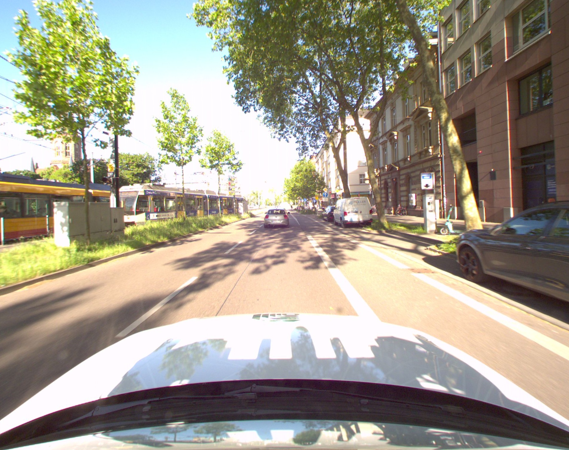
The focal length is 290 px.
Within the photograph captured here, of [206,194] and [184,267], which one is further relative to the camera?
[206,194]

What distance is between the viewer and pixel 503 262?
4.85 m

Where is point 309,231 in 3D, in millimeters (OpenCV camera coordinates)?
(1374, 353, 16787)

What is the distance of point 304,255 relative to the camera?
28.8 feet

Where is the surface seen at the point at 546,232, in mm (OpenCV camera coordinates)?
(3628, 86, 4195)

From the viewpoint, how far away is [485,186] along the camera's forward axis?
1735 cm

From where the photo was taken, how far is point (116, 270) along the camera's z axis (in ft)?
22.8

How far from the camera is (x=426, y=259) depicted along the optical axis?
309 inches

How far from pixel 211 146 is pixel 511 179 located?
21.9 meters

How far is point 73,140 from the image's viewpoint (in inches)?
374

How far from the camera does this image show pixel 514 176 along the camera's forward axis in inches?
603

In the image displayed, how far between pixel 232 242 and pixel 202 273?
5.60 meters

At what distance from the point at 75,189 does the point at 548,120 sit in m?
26.1

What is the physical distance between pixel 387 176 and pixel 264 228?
67.7 ft

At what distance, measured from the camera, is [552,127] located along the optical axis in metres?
13.1

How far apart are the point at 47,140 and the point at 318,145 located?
2332cm

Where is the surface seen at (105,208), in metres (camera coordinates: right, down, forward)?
(-7.75, -0.70, 12.03)

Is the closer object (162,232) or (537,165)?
(162,232)

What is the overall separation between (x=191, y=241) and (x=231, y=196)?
2807 cm

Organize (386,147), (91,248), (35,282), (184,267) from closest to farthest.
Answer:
(35,282) < (184,267) < (91,248) < (386,147)

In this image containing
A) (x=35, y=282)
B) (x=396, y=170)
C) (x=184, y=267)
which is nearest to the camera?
(x=35, y=282)

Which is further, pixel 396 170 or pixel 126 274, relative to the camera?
pixel 396 170

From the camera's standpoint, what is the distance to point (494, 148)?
16.4 metres
